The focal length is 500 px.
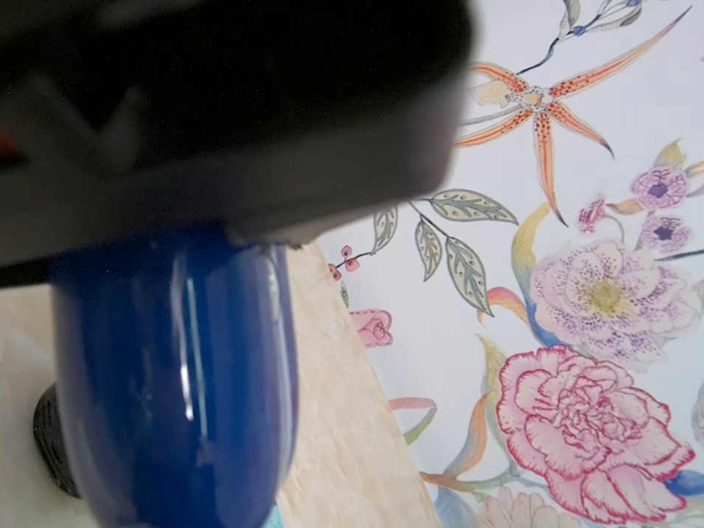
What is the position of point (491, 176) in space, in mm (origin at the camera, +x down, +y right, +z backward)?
(-90, 140, -620)

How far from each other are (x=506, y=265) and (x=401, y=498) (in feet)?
0.834

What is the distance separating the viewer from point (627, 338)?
560mm

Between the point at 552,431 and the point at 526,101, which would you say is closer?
the point at 552,431

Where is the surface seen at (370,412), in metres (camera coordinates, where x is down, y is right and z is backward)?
(0.145, 0.013, -0.548)

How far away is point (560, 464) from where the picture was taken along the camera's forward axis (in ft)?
1.847

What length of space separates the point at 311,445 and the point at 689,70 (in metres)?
0.472

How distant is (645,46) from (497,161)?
15.2 centimetres

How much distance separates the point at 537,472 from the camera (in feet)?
1.868

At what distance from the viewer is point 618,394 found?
556 mm

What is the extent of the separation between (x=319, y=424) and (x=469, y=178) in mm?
325

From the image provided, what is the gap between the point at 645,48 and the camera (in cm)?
58.5

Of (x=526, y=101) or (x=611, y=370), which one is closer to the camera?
(x=611, y=370)

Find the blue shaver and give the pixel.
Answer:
(176, 384)

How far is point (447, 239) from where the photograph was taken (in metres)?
0.629

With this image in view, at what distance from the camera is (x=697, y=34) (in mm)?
572

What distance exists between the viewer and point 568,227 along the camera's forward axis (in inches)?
23.12
